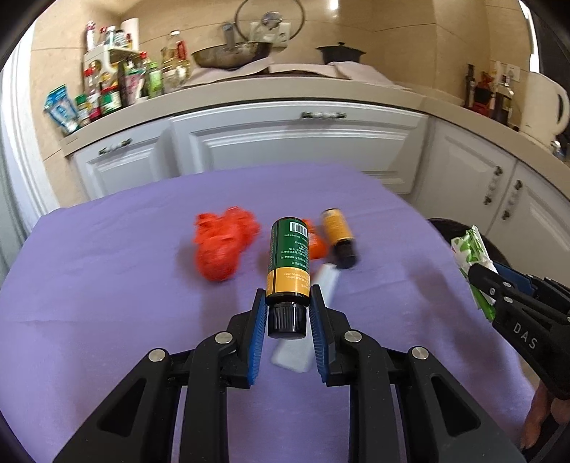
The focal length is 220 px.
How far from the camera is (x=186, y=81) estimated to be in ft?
1.714

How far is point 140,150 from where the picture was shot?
504 mm

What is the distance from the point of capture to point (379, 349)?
6.5 cm

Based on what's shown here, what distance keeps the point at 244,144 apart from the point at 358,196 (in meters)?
0.351

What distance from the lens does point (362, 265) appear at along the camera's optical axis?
0.661ft

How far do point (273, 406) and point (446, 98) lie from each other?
3.458 ft

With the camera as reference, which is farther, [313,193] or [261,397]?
[313,193]

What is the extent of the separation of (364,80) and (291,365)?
71.5 cm

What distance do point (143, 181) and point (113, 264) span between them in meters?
0.454

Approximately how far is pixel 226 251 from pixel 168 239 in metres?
0.112

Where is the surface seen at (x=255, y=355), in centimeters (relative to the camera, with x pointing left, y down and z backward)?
(1.1, 4.6, -7.3)

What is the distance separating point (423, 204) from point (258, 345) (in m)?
0.835

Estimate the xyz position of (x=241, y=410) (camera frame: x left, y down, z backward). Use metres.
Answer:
(0.028, 0.113, -0.105)

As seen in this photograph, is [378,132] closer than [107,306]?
No

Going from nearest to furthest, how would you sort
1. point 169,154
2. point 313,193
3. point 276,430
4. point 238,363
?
point 238,363
point 276,430
point 313,193
point 169,154

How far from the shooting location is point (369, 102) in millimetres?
536

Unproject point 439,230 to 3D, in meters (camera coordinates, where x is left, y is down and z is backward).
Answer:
(-0.328, -0.006, -0.392)

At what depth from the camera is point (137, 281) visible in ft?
0.621

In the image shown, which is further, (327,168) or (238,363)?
(327,168)

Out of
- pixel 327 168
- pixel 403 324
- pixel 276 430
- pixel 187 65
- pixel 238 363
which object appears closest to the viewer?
pixel 238 363

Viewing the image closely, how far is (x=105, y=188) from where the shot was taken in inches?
20.95

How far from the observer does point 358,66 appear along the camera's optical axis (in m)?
0.640

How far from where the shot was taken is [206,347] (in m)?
0.068
